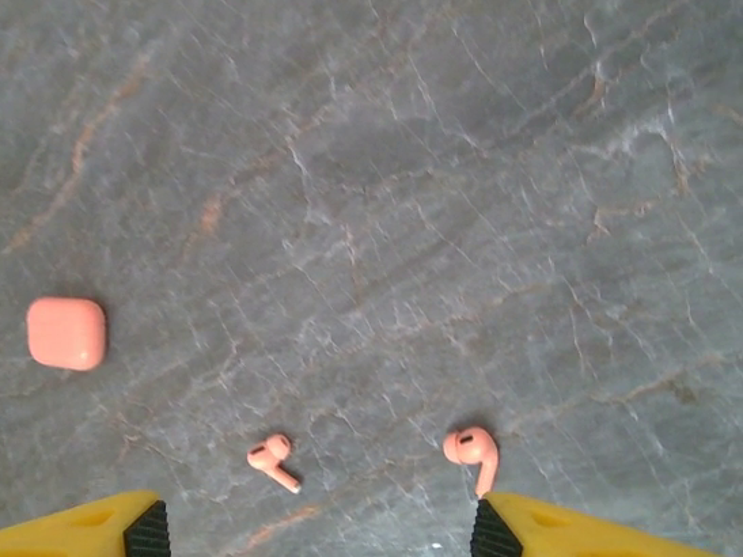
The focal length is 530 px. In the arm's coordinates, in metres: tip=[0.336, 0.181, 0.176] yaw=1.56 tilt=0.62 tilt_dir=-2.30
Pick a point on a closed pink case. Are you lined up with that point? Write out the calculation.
Closed pink case: pixel (67, 332)
Where the gripper would land, going straight down: (492, 376)
Error right in the image: about -0.246 m
Error up in the image: about 0.011 m
Image right, in the arm's axes = (cos(yaw), sin(yaw)) = (cos(1.56), sin(1.56)) = (0.011, 1.000)
Image up, in the arm's axes = (-sin(yaw), cos(yaw)) = (-1.000, 0.011)
Move = error right * image right + error up * image up = -0.246 * (0.011, 1.000) + 0.011 * (-1.000, 0.011) = (-0.014, -0.246) m
New position = tip + move = (0.336, 0.181) + (-0.014, -0.246) = (0.322, -0.065) m
Distance to move = sqrt((-0.014)^2 + (-0.246)^2) = 0.246 m
Lined up (within 0.02 m)? 0.246 >= 0.02, so no
